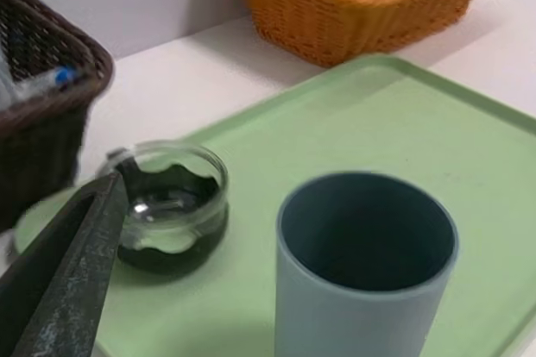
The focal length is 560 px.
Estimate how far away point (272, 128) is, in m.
0.44
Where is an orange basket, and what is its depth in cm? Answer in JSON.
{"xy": [336, 23], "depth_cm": 47.9}
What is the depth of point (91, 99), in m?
0.30
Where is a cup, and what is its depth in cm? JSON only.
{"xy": [367, 232], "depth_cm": 25.4}
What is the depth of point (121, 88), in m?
0.49
